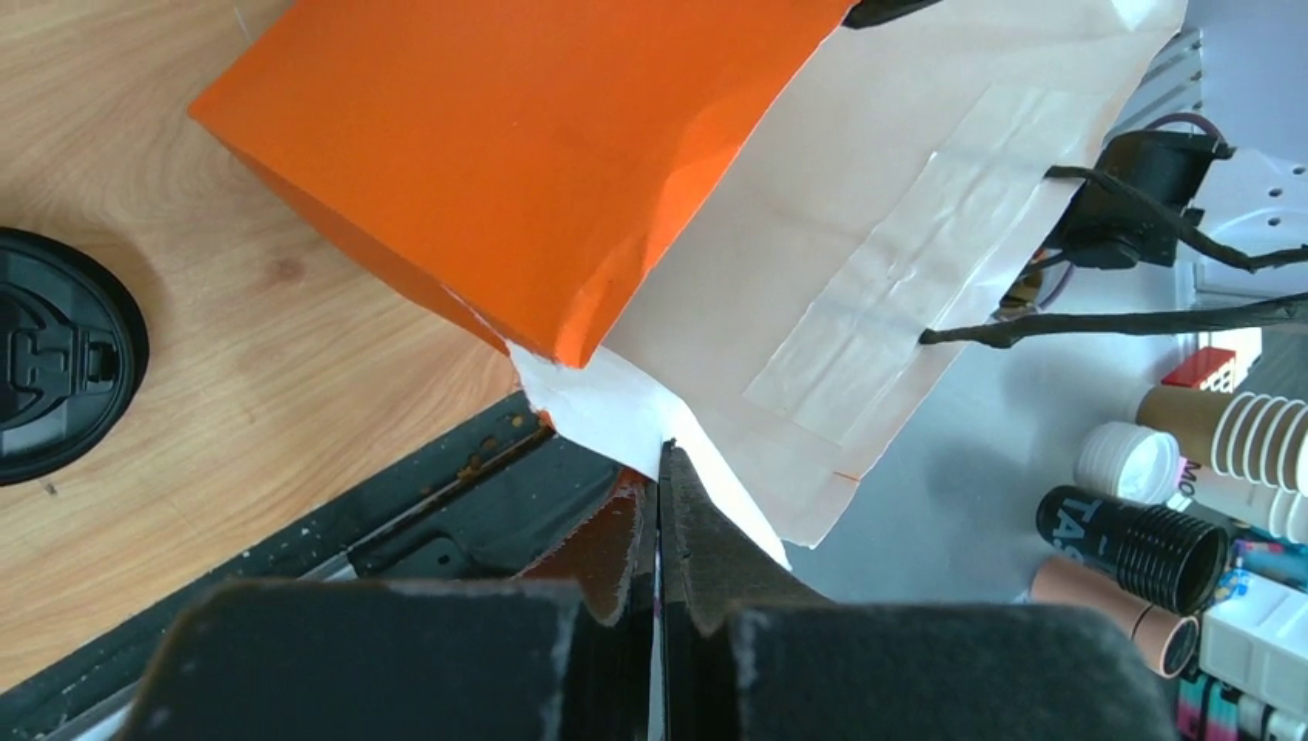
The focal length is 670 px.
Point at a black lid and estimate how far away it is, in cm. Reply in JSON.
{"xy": [74, 343], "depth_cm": 25.6}
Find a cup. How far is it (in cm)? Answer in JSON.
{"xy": [1151, 547], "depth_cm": 59.9}
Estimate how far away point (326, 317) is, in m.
0.337
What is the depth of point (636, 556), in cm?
8.5
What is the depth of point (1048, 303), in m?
0.623
